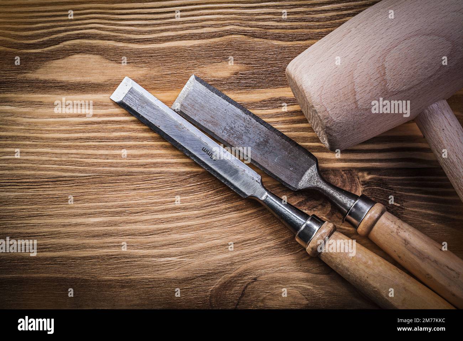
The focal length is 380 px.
depth to the wooden chisel located at [291, 216]:
282 millimetres
depth to the chisel blade located at [255, 140]:
300 millimetres
depth to pixel [201, 87]:
306 millimetres
depth to the chisel wooden handle located at [373, 274]:
263 millimetres
depth to pixel [194, 92]:
306 millimetres
depth to pixel [135, 212]:
312 millimetres
